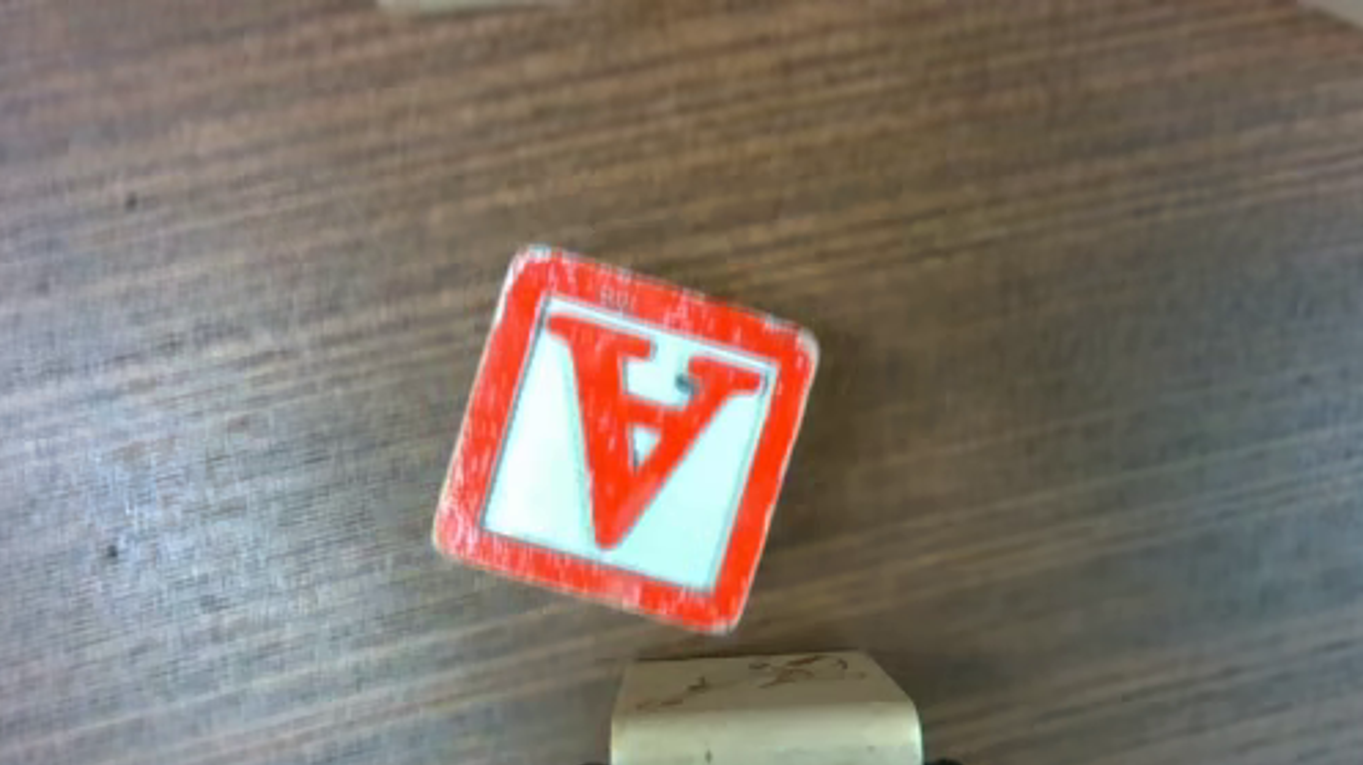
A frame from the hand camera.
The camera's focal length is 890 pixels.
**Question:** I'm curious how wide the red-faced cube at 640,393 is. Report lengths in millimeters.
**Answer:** 29 mm

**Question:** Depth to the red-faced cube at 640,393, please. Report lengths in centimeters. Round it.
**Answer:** 8 cm

